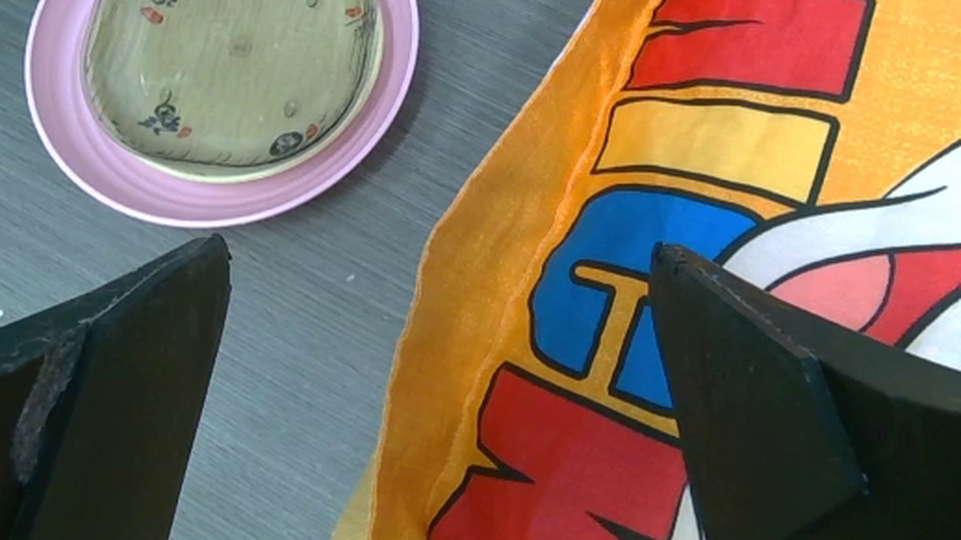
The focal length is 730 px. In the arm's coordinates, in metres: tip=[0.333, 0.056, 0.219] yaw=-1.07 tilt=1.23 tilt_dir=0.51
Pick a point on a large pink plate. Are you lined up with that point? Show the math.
Large pink plate: at (101, 167)
Spot straight below the gripper: (440, 309)
Error right in the image: about -0.166 m
Error up in the image: about 0.086 m
Image right, in the arm's axes = (cos(yaw), sin(yaw)) = (cos(-1.07), sin(-1.07)) = (0.480, -0.877)
Image up, in the arm's axes = (-sin(yaw), cos(yaw)) = (0.877, 0.480)
Move = error right * image right + error up * image up = -0.166 * (0.480, -0.877) + 0.086 * (0.877, 0.480) = (-0.004, 0.187) m
Goal = tip + move = (0.333, 0.056) + (-0.004, 0.187) = (0.329, 0.243) m
Distance to move = sqrt((-0.004)^2 + 0.187^2) = 0.187 m
Lined up (within 0.02 m)? 0.187 >= 0.02, so no
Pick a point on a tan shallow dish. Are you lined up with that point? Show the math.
Tan shallow dish: at (236, 38)
Spot straight below the gripper: (440, 309)
Error right in the image: about -0.111 m
Error up in the image: about 0.163 m
Image right, in the arm's axes = (cos(yaw), sin(yaw)) = (cos(-1.07), sin(-1.07)) = (0.480, -0.877)
Image up, in the arm's axes = (-sin(yaw), cos(yaw)) = (0.877, 0.480)
Move = error right * image right + error up * image up = -0.111 * (0.480, -0.877) + 0.163 * (0.877, 0.480) = (0.090, 0.176) m
Goal = tip + move = (0.333, 0.056) + (0.090, 0.176) = (0.423, 0.232) m
Distance to move = sqrt(0.090^2 + 0.176^2) = 0.198 m
Lined up (within 0.02 m)? 0.198 >= 0.02, so no
